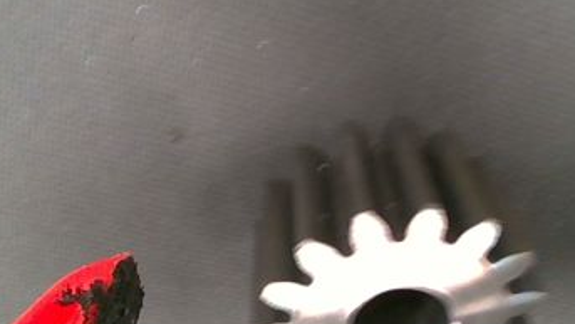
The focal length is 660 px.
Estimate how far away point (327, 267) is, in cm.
8.6
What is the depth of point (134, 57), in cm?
9.8
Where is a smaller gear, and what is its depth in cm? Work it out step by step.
Pixel: (406, 311)
Edges: (259, 262), (533, 283)
Apparent size = √((533 − 259)² + (283 − 262)²) = 275 px
Actual size ≈ 4.0 cm
Distance from the camera = focal length × actual size ÷ apparent size = 660 × 4.0 ÷ 275 = 9.6 cm
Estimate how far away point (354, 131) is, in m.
0.108
